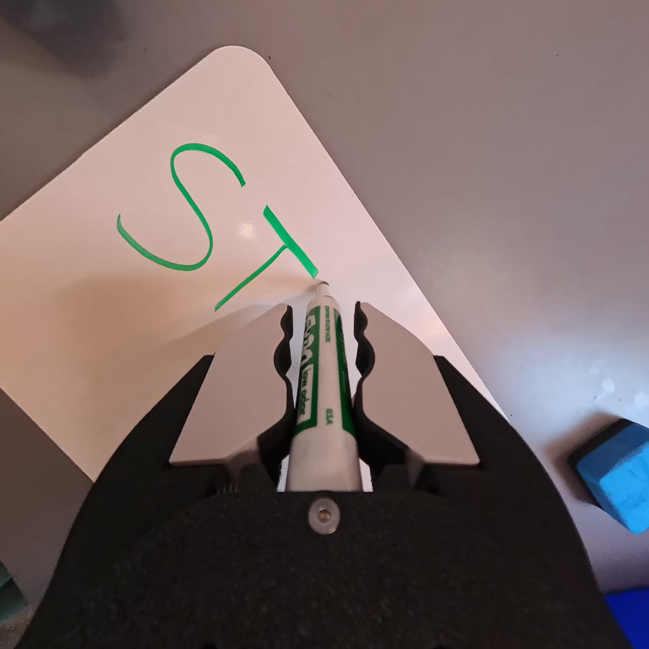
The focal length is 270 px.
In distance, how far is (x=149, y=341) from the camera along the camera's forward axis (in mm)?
161

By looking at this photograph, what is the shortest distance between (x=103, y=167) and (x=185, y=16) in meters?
0.089

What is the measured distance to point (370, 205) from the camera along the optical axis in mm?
158

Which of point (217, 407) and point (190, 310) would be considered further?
point (190, 310)

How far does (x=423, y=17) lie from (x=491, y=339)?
185 millimetres

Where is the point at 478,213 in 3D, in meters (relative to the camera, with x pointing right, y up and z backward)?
(0.091, 0.066, -0.162)

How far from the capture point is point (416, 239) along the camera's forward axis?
16.2cm

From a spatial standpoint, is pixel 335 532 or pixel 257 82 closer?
pixel 335 532

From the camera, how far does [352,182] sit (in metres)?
0.156

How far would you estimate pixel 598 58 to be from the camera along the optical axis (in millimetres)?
154

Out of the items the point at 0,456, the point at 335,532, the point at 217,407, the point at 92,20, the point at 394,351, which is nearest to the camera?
the point at 335,532

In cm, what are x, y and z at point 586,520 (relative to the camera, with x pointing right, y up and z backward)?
(18.4, -13.8, -19.1)

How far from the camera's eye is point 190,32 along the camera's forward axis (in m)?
0.143

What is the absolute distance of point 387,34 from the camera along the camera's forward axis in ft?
0.485

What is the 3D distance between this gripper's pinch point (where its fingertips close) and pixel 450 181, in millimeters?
106

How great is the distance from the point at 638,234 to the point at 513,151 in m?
0.095

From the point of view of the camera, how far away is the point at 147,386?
16.3cm

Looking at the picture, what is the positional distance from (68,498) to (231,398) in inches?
7.21

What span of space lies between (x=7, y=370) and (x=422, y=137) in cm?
27.4

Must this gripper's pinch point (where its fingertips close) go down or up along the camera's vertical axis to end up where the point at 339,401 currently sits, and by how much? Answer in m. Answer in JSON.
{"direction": "down", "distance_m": 0.030}

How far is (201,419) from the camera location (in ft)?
0.235

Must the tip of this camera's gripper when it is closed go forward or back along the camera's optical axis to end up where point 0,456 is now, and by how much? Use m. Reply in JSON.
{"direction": "forward", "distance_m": 0.020}

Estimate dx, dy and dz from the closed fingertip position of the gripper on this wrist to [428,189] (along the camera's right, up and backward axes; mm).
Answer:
(61, 70, -15)

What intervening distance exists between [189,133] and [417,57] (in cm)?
13.2

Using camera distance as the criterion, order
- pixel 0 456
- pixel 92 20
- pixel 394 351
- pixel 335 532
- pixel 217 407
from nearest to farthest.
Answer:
1. pixel 335 532
2. pixel 217 407
3. pixel 394 351
4. pixel 92 20
5. pixel 0 456

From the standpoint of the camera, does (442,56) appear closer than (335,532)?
No

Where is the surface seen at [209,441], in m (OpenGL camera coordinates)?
(-0.028, -0.028, -0.066)
